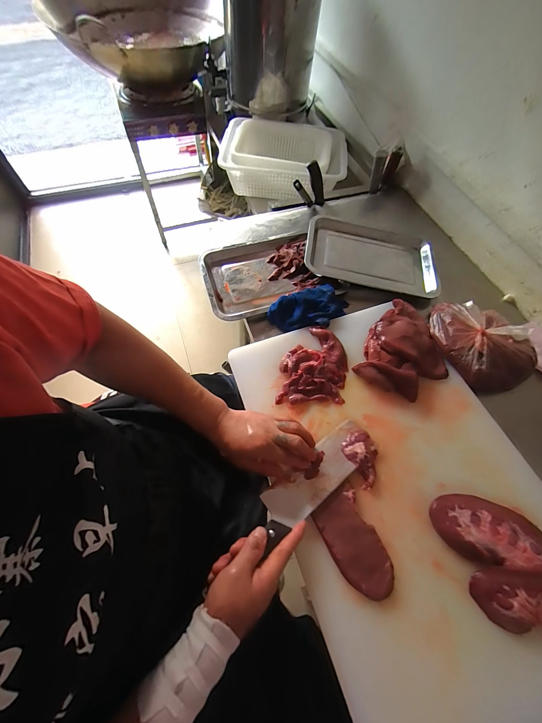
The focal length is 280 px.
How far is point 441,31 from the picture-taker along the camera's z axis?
1.988 ft

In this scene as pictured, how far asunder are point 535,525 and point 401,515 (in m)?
0.190

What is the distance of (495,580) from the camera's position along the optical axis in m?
0.377

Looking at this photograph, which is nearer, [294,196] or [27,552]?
[27,552]

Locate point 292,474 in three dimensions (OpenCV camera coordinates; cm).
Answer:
(3.3, 17.5, 44.1)

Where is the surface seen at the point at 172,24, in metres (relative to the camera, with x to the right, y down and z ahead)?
(-0.464, -1.575, 1.299)

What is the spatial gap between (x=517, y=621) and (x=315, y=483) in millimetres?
286

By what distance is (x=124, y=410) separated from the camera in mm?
476

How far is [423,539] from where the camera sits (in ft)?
1.346

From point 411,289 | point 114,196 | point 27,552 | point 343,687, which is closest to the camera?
point 27,552

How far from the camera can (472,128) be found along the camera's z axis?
63.0cm

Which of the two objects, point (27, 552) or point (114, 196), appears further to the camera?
point (114, 196)

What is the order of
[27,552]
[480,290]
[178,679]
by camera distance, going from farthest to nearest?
[480,290], [178,679], [27,552]

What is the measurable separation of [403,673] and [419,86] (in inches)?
46.37

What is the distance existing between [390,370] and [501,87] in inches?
23.83

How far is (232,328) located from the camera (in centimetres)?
147.6

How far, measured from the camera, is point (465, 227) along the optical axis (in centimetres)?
70.5

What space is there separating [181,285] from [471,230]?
1342 mm

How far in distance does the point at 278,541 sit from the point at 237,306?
43.0 centimetres

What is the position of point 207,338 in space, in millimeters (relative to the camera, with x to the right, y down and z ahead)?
(-335, -122, 1488)

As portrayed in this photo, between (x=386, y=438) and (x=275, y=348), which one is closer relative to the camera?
(x=386, y=438)

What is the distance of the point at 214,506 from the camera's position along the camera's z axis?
47.0 cm

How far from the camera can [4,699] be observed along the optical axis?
0.160 meters
